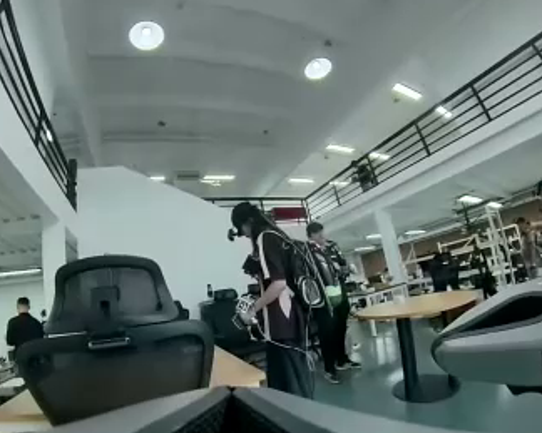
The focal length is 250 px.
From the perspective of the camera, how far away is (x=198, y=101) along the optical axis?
19.127 feet

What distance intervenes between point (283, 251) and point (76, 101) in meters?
4.592

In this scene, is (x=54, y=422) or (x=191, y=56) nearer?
(x=54, y=422)

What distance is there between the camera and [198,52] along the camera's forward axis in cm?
456.0

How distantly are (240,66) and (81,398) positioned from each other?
237.85 inches

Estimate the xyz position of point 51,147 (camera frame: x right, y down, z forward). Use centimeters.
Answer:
(-281.1, -103.8, 258.7)

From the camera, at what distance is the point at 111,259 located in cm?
50.2

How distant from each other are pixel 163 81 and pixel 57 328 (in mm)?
5837

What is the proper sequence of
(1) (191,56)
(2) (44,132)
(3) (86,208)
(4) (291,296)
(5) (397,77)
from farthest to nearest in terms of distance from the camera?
(5) (397,77) → (1) (191,56) → (3) (86,208) → (2) (44,132) → (4) (291,296)

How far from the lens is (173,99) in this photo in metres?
5.525

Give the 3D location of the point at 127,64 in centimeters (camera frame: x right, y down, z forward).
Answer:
(-263.2, -309.8, 420.2)

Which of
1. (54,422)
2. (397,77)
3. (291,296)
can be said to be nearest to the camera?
(54,422)

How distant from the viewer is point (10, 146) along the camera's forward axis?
1.268 meters

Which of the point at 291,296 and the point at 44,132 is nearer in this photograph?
the point at 291,296

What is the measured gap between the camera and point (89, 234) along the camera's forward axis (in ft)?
10.728

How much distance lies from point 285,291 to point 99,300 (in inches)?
37.29

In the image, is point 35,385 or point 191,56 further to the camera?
point 191,56

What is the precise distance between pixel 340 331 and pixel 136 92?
5.940m

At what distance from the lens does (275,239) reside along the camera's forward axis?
136.3 centimetres

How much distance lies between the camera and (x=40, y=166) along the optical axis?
1863 millimetres

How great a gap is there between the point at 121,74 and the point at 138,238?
3477 mm

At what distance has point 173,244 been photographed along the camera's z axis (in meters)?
3.830

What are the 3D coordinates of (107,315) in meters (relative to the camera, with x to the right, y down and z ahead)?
(-0.342, 0.200, 0.432)
